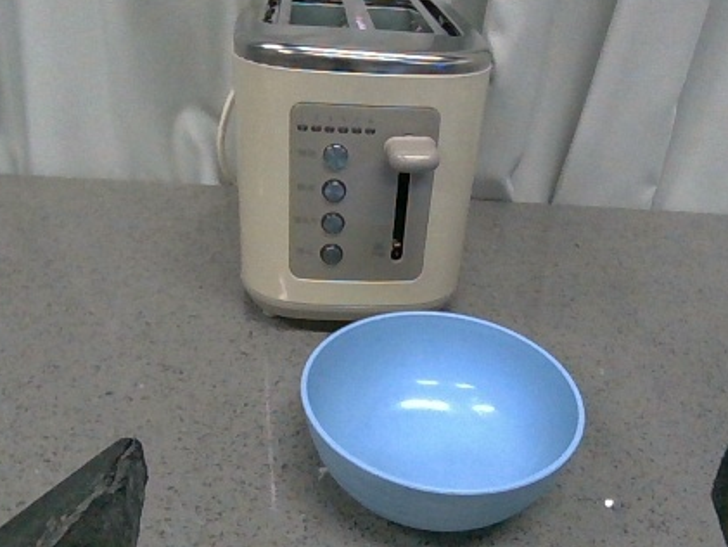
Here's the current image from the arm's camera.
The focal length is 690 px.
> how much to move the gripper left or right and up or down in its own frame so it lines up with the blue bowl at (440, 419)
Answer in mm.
It's 35 millimetres to the right and 171 millimetres down in the gripper's frame.
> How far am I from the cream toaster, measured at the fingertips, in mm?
Estimated at 328 millimetres.
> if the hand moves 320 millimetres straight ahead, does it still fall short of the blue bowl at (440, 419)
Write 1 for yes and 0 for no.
0
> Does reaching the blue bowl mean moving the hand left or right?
Right, no doubt.
